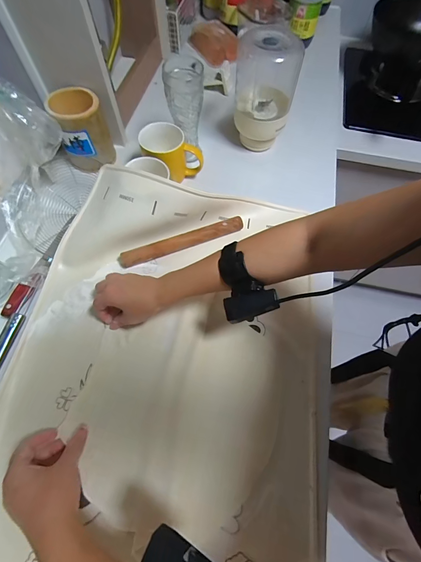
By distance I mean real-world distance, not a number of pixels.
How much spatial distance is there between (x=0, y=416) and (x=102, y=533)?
0.208m

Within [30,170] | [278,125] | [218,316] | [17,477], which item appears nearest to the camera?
[17,477]

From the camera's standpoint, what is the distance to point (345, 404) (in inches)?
19.74

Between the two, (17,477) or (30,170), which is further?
(30,170)

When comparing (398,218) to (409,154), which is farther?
(409,154)

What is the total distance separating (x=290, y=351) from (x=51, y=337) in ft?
1.228

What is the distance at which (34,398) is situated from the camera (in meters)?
0.424

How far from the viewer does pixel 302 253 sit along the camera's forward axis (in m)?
0.333

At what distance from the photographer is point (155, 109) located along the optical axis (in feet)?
2.423

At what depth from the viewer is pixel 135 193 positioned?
0.477m

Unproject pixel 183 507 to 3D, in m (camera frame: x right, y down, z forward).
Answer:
(-0.033, 0.283, 0.359)

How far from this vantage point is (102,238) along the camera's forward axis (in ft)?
1.654

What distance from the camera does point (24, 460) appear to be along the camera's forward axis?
1.091 feet

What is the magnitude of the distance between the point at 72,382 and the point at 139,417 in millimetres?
117

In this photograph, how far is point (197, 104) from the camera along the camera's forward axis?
526 mm

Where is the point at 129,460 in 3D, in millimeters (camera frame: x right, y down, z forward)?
(-105, 234, 378)

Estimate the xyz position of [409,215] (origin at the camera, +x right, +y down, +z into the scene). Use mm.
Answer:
(169, -55, 237)

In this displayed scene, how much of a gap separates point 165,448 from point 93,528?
0.117 m

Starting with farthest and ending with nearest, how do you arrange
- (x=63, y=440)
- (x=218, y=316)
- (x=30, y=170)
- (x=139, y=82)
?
1. (x=139, y=82)
2. (x=30, y=170)
3. (x=218, y=316)
4. (x=63, y=440)

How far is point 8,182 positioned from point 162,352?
15.91 inches

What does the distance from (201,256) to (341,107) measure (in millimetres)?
684

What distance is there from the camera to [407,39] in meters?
0.897

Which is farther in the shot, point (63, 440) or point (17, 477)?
point (63, 440)
